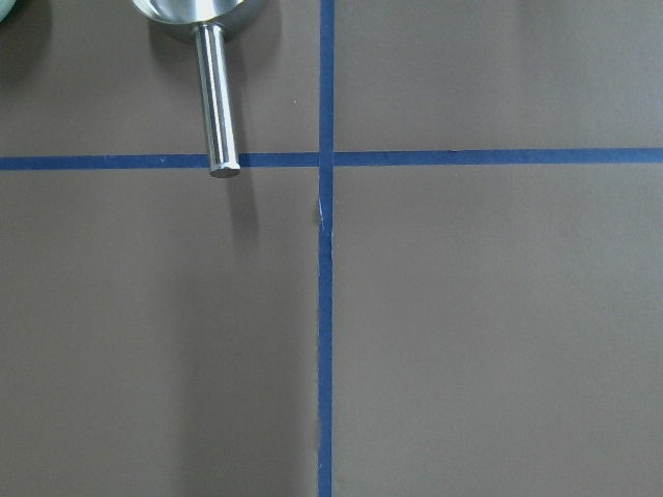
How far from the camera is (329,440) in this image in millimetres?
335

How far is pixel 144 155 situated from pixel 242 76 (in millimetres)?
91

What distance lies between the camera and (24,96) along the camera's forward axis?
1.156 ft

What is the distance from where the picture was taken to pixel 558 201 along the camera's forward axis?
32.8 centimetres

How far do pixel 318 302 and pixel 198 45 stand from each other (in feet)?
0.609

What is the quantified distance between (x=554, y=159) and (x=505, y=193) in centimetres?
4.1

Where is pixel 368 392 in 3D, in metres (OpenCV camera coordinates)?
(0.025, 0.102, 0.334)

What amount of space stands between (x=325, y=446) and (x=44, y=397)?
208mm

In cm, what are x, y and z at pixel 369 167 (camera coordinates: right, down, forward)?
(2.6, -5.6, 33.6)

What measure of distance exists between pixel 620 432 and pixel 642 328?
7.2cm

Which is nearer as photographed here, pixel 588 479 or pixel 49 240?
pixel 588 479

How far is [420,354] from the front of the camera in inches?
13.07

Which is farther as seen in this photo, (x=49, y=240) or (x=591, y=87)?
(x=49, y=240)

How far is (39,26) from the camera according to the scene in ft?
1.156

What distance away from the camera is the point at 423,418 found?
0.331m

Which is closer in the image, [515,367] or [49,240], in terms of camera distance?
[515,367]

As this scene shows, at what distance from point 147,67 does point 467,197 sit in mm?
247

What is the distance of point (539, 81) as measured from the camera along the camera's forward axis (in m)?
0.330

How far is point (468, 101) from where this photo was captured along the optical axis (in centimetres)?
33.2

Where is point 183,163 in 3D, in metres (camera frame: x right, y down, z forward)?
(-0.107, -0.060, 0.344)

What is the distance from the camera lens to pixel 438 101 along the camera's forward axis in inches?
13.14
